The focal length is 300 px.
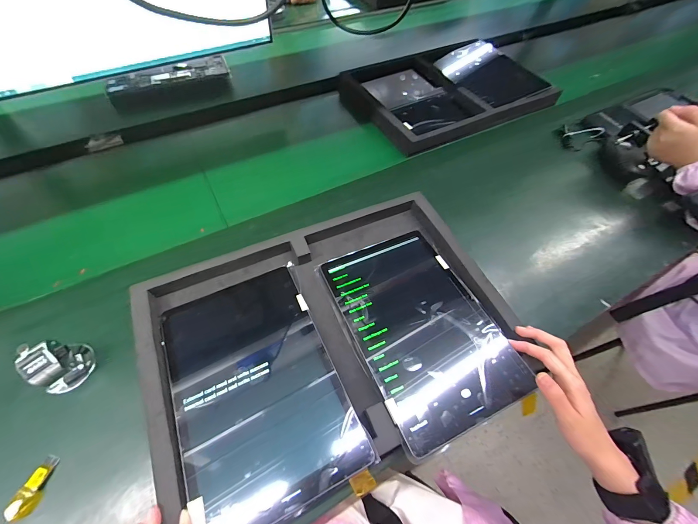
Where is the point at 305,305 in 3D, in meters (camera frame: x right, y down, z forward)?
(-0.057, 0.056, 0.390)

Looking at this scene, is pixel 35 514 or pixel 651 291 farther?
pixel 651 291

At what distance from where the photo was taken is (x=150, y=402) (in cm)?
30.7

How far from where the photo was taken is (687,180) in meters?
0.512

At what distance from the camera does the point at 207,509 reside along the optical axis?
0.268m

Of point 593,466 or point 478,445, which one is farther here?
point 478,445

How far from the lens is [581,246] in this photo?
509mm

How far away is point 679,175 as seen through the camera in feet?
1.707

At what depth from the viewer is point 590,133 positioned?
63.0 cm

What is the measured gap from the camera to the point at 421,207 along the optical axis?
0.489 meters

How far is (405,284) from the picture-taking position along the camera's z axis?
1.382ft

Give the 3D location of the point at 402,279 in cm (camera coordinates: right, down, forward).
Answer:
(7.6, 2.5, 42.5)

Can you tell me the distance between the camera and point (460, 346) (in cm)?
36.9

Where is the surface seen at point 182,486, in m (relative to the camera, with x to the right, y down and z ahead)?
(-0.153, 0.206, 0.277)

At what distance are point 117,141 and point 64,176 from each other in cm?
41.5

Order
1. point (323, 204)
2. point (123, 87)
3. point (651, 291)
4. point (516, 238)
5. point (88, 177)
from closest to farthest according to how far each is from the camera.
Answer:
1. point (323, 204)
2. point (516, 238)
3. point (123, 87)
4. point (651, 291)
5. point (88, 177)

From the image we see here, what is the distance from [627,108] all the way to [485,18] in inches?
35.71

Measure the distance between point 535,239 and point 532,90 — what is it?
13.51 inches

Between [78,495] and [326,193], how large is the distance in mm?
455

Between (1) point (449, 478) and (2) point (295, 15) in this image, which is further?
(2) point (295, 15)

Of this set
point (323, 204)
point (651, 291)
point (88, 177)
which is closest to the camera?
point (323, 204)

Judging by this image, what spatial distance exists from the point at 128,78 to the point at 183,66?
11.8 cm

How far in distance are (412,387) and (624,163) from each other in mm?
602
